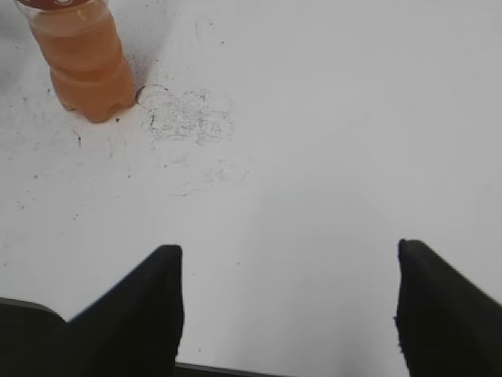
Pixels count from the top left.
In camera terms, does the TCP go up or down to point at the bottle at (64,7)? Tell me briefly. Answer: Up in the wrist-cam view.
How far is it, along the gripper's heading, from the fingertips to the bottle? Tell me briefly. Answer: Roughly 21.2 centimetres ahead of the tips.
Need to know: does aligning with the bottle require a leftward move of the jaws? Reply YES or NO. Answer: YES
